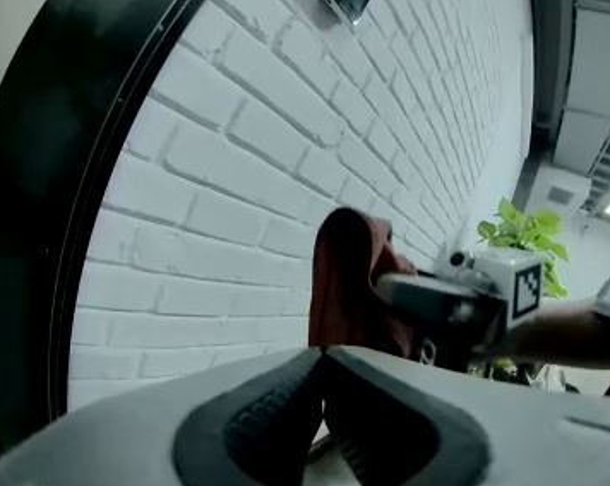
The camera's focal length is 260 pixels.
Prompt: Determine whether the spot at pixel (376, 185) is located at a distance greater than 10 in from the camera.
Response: Yep.

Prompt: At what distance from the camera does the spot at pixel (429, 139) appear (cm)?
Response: Roughly 64 cm.

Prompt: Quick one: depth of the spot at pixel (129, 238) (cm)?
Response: Roughly 27 cm.

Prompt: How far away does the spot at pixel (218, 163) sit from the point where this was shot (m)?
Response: Roughly 0.31 m.

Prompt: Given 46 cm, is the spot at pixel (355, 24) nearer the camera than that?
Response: Yep.

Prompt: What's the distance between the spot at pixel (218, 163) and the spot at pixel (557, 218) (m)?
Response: Roughly 1.48 m.

